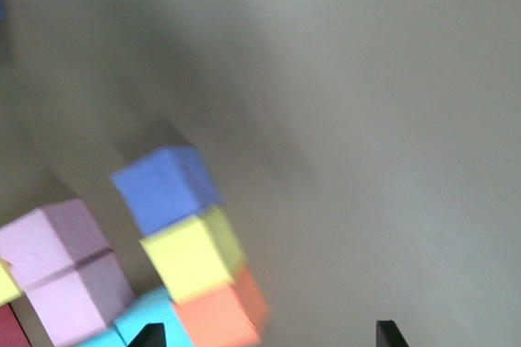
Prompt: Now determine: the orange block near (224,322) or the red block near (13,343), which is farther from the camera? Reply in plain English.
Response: The red block, by depth.

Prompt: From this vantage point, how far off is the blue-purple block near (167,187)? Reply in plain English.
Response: The depth is 12.1 inches.

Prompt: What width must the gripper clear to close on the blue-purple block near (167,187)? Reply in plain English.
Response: That'd be about 3.1 inches.

